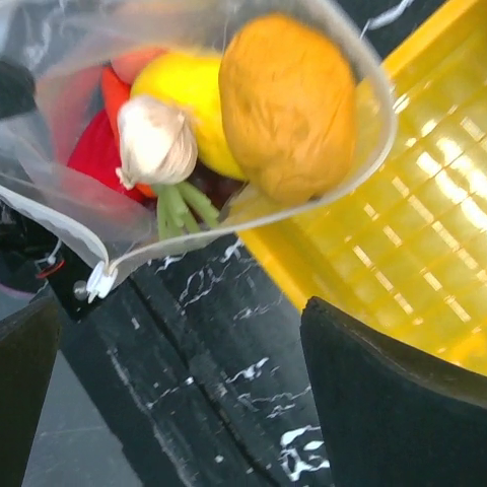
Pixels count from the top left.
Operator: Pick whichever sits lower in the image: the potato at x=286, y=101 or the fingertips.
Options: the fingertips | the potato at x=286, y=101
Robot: the fingertips
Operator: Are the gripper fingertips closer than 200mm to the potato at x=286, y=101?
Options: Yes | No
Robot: Yes
